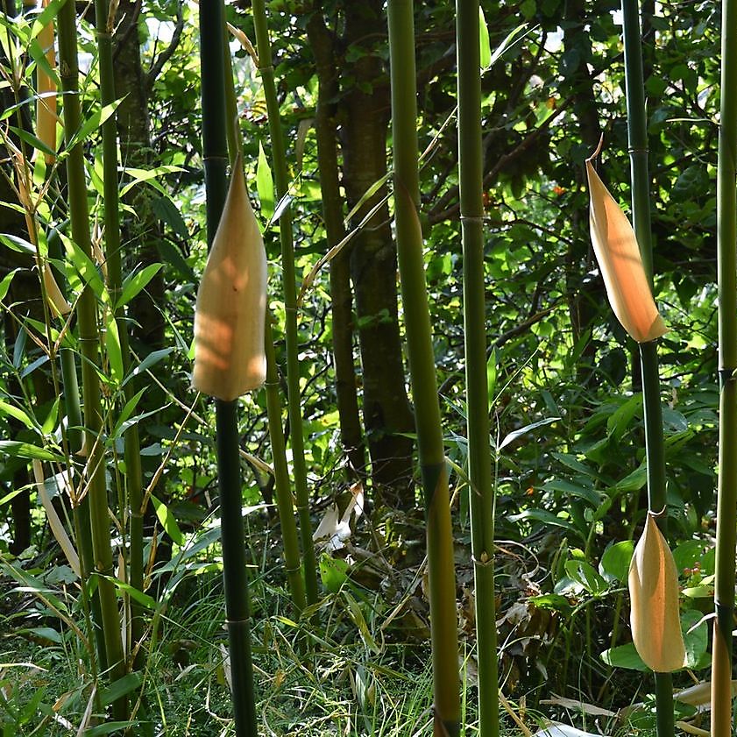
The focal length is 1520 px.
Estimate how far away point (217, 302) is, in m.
1.38
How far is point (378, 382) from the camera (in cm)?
377.1
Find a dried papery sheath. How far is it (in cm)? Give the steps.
Pixel: (232, 301)
Edge pixels: (225, 399), (241, 158)
Span in pixels = √((241 - 225)² + (399 - 158)²) = 242 px
Physical span ≈ 22.2 cm
Depth = focal length · physical span / span in pixels = 1520 · 22.2 / 242 = 139.4 cm
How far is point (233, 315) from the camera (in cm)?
138.6
